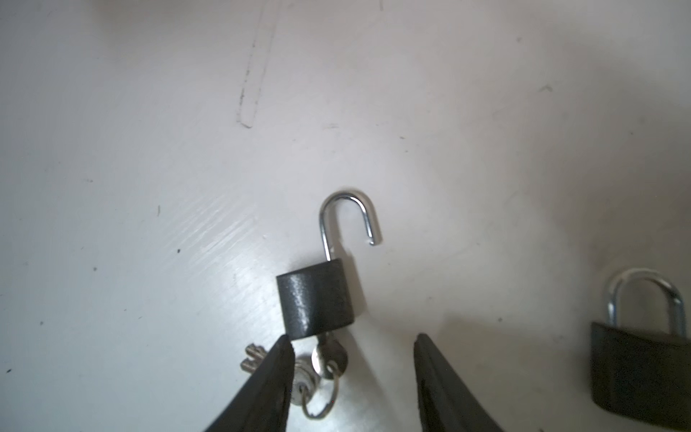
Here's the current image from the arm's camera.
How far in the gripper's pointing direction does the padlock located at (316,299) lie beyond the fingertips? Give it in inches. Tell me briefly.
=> Close to 0.8 inches.
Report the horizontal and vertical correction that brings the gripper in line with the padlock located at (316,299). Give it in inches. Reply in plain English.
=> Needs 0.6 inches left and 0.1 inches up to point at the padlock located at (316,299).
